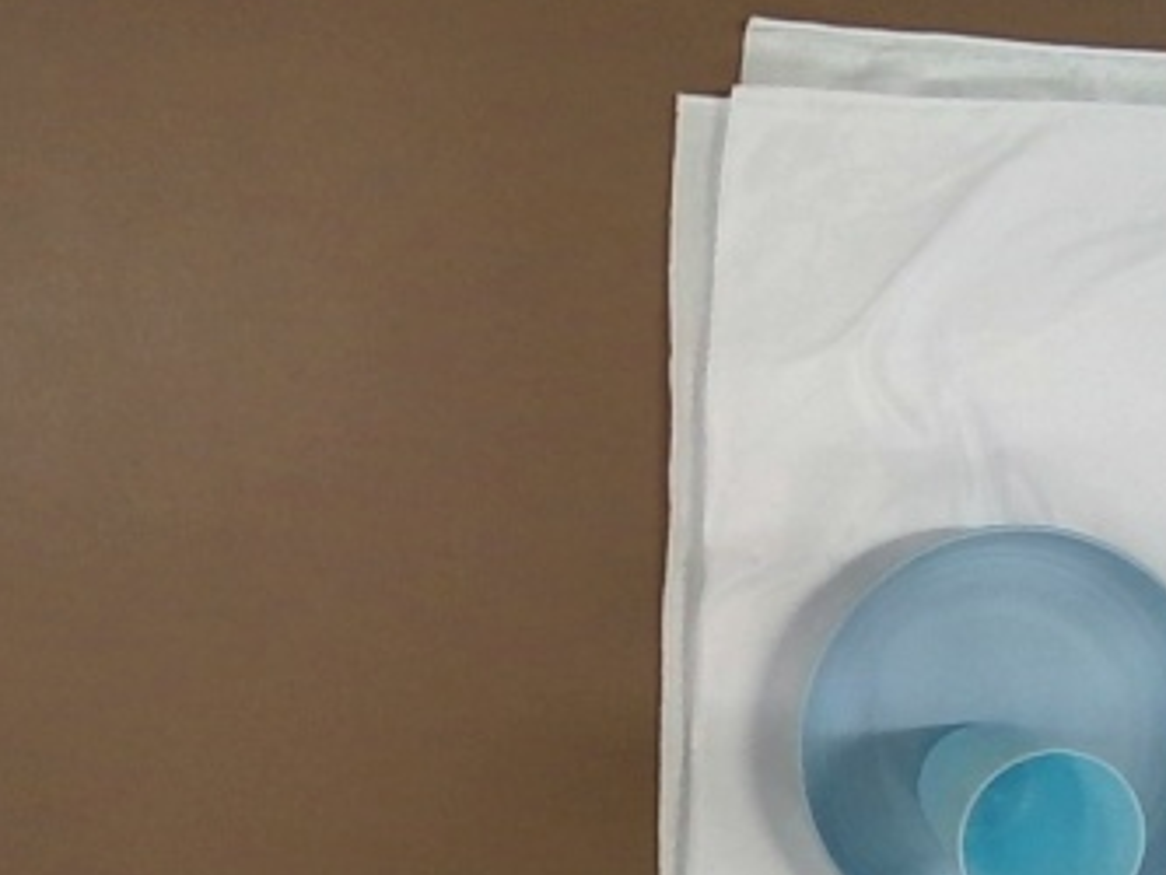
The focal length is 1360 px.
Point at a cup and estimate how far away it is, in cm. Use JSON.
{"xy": [1038, 824], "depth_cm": 59.0}
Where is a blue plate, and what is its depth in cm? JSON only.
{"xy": [1031, 631], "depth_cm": 62.5}
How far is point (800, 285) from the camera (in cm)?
61.7
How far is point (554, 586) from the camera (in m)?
0.623
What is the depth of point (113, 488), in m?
0.613
